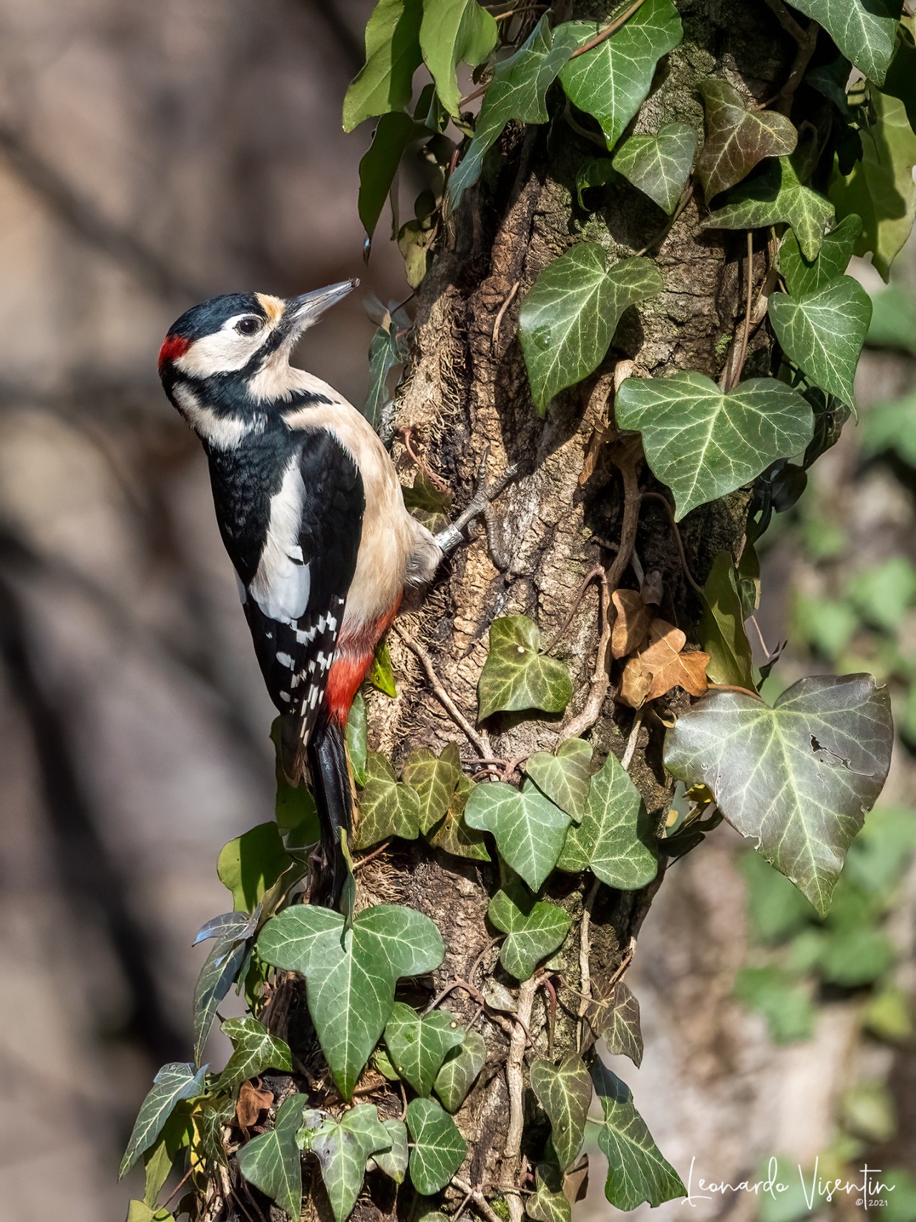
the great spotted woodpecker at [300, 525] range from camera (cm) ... 52.7
